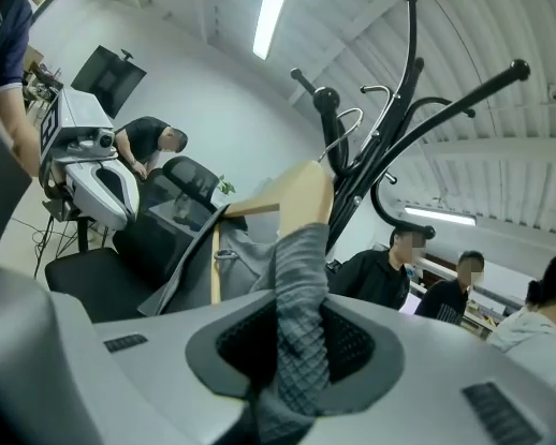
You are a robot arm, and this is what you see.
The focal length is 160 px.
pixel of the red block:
red block not found
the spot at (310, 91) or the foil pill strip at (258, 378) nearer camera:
no foil pill strip in this image
